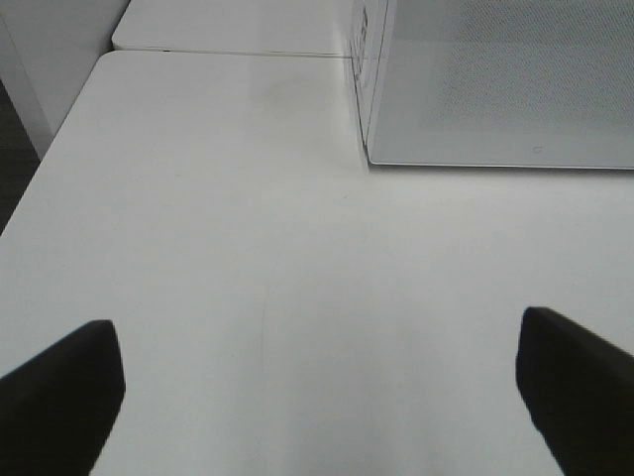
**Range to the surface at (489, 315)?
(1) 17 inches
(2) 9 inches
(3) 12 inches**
(1) 17 inches

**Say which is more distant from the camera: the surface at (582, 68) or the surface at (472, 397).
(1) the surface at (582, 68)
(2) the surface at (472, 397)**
(1) the surface at (582, 68)

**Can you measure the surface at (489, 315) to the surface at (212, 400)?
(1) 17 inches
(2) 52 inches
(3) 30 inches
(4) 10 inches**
(4) 10 inches

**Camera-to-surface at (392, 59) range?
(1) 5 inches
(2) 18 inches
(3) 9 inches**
(2) 18 inches

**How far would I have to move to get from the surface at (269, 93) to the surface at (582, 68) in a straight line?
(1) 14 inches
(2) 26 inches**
(1) 14 inches

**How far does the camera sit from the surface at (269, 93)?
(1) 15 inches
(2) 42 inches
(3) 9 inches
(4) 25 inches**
(4) 25 inches

